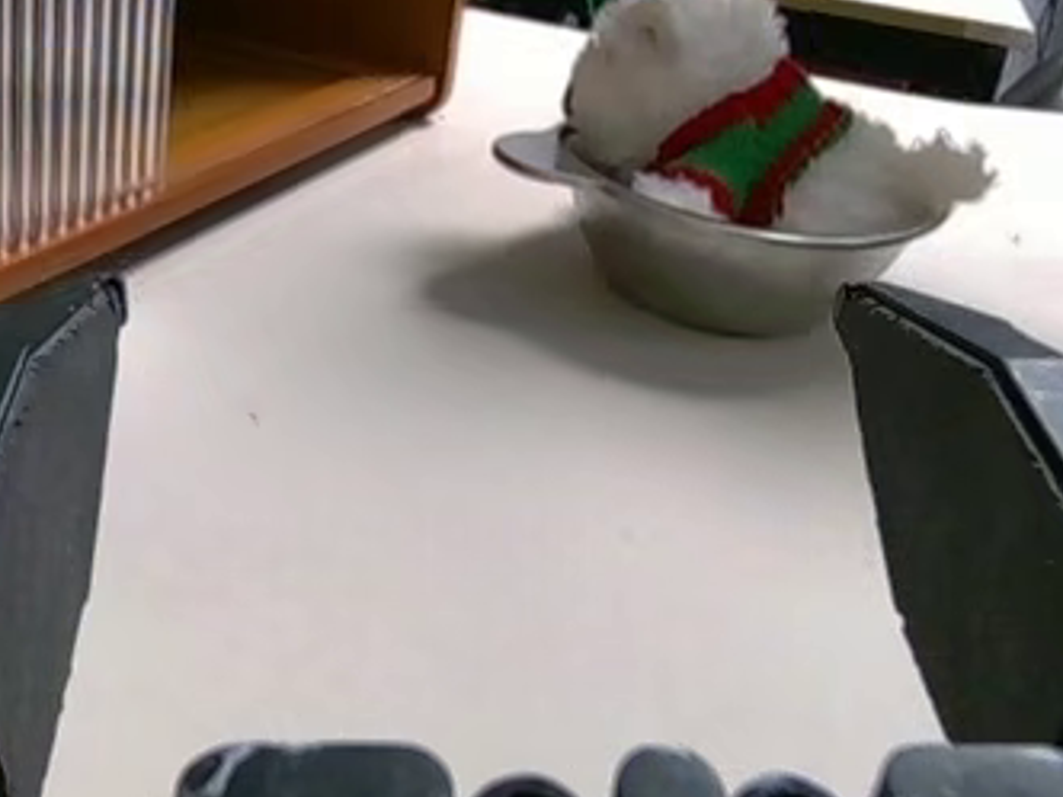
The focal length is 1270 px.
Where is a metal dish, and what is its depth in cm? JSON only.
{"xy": [715, 276], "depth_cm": 36.4}
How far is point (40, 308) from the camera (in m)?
0.095
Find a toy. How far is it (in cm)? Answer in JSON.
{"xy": [689, 100], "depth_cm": 39.1}
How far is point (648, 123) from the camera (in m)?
0.396
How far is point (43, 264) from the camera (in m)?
0.331
